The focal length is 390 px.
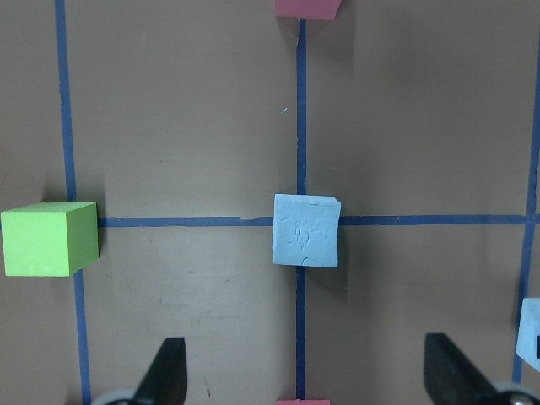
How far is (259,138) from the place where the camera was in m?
0.431

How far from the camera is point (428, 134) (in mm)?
425

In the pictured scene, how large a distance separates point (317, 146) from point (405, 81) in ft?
0.380

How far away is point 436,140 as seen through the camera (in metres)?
0.426

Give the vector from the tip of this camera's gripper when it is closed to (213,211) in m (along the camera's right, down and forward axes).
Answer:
(-0.080, -0.048, 0.282)

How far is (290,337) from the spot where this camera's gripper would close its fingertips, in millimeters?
316

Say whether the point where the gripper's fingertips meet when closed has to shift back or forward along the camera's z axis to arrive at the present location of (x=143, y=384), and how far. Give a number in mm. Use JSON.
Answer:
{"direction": "back", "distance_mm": 46}

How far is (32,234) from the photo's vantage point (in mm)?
396

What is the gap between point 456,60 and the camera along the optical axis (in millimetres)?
415

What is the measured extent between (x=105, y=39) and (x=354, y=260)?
1.203 feet

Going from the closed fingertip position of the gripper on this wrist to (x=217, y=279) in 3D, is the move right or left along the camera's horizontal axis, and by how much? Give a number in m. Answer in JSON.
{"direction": "left", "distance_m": 0.077}

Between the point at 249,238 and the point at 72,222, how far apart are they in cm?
18.6

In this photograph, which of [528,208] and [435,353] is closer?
[435,353]

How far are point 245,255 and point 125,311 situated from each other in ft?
0.519

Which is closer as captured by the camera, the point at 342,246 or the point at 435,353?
the point at 435,353

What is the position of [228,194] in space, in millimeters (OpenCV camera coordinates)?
(-51, -8, 439)

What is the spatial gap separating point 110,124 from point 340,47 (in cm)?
26.5

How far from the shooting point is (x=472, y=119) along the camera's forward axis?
16.64 inches

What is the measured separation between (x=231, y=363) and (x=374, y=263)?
20.6 centimetres

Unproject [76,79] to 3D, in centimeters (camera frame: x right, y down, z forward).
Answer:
(-21.6, -13.3, 42.6)

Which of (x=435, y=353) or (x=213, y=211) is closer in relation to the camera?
(x=435, y=353)

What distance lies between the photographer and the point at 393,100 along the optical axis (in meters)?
0.422

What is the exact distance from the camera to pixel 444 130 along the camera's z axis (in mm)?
425

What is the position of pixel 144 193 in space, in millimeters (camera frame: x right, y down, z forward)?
(-146, -9, 441)

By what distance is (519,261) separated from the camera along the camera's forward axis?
44.3cm
